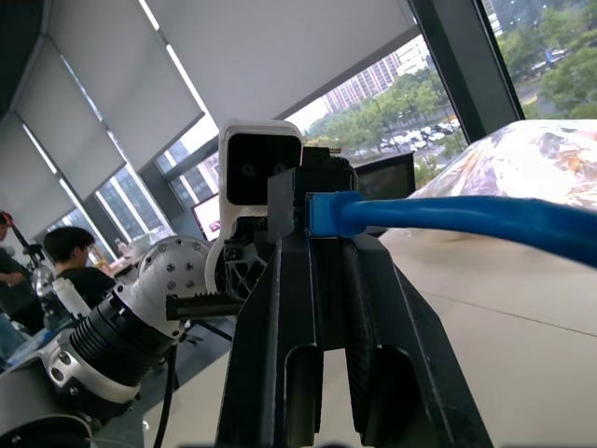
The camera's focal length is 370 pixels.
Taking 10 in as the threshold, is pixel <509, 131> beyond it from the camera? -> Yes
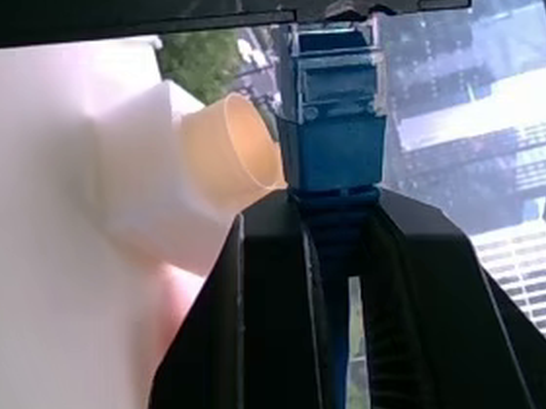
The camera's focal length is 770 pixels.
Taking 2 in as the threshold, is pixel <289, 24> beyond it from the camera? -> Yes
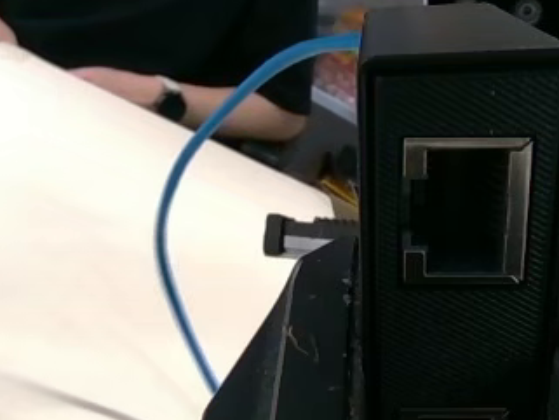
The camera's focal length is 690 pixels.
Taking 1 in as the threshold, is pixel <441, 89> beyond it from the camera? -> Yes
